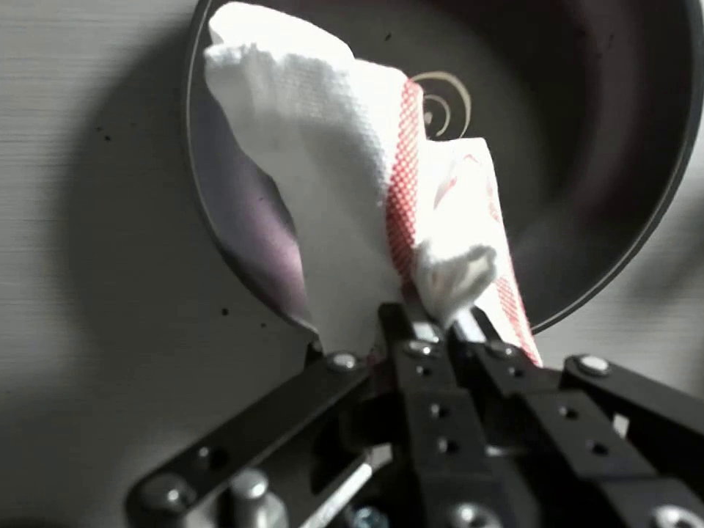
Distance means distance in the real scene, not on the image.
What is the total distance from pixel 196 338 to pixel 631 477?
1.204ft

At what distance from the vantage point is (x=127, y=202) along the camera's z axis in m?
0.373

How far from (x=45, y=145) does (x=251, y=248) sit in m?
0.158

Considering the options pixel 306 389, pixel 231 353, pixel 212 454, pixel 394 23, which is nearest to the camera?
pixel 212 454

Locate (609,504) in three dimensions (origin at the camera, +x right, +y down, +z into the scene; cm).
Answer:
(3.7, 3.4, 7.8)

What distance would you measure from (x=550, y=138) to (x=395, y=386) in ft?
1.023

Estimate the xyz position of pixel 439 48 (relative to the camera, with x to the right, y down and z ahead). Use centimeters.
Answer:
(5.7, -14.2, 35.9)

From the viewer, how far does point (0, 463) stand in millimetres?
435

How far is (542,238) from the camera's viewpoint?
389 mm

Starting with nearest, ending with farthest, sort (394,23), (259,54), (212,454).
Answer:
1. (212,454)
2. (259,54)
3. (394,23)

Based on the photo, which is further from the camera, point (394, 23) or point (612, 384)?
point (394, 23)

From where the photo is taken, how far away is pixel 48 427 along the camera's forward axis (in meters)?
0.427

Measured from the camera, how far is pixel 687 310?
44.3 centimetres

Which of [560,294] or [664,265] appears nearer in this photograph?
[560,294]

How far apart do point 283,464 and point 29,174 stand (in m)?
0.351

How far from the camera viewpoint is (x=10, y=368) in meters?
0.407

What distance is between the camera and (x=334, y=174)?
0.524ft

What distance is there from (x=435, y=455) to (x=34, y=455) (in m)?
0.462

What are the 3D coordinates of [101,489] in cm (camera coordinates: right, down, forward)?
(-21.5, 19.4, 45.2)

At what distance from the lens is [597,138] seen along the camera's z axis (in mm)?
364

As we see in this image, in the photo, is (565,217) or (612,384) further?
(565,217)

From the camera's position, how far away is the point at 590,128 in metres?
0.366

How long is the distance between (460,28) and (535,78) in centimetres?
6.0
